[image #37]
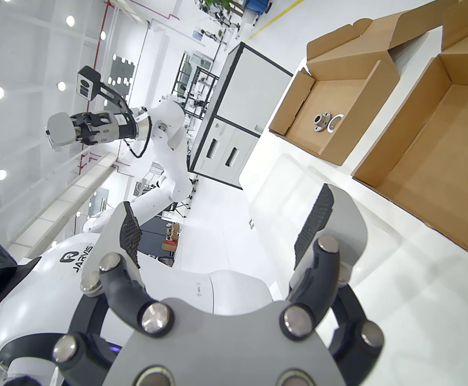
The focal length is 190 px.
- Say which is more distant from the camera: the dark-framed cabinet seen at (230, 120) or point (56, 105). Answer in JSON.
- {"value": "point (56, 105)"}
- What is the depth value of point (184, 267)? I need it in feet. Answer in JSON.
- {"value_ft": 13.6}
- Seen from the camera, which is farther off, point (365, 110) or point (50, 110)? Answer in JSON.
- {"value": "point (50, 110)"}
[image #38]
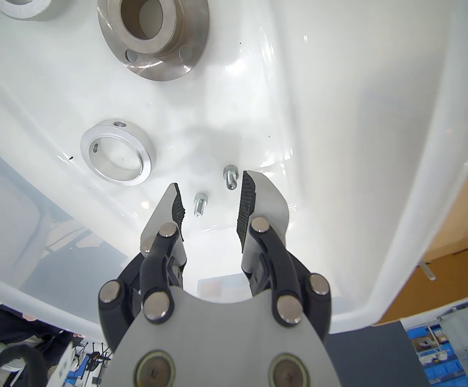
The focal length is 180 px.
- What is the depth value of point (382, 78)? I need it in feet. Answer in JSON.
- {"value_ft": 0.3}
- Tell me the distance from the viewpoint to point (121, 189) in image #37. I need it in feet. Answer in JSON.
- {"value_ft": 19.1}
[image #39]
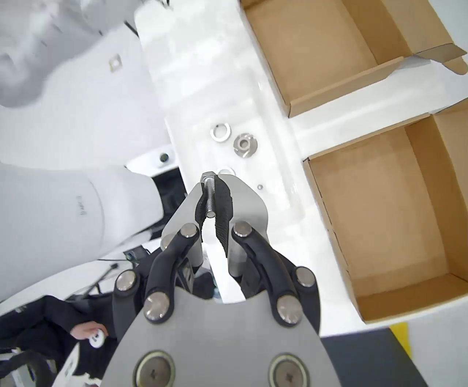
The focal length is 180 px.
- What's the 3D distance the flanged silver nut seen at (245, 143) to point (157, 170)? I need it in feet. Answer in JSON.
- {"value_ft": 2.0}
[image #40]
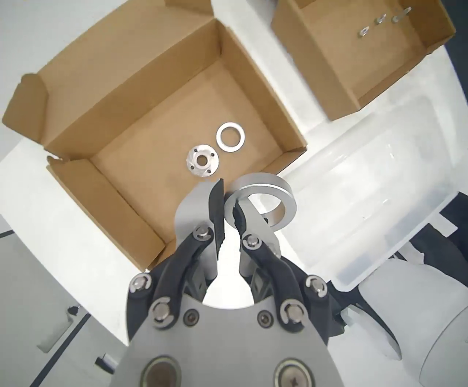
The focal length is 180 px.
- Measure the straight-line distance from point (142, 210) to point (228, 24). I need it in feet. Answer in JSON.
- {"value_ft": 1.2}
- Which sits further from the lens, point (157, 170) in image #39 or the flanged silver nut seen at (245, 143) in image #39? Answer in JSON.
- {"value": "point (157, 170) in image #39"}
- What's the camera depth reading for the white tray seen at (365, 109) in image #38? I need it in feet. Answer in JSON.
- {"value_ft": 0.4}
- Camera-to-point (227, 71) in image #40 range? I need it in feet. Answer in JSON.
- {"value_ft": 1.0}
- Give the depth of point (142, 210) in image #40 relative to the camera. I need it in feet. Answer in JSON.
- {"value_ft": 1.0}
